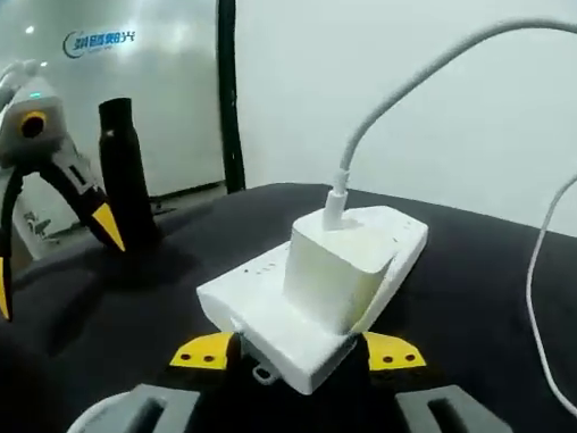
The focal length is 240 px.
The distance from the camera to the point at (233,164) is 0.79 m.
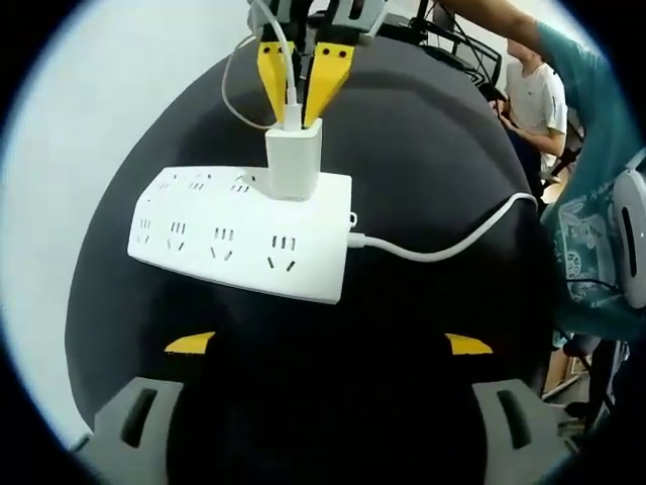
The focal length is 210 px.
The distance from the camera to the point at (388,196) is 0.20 m.
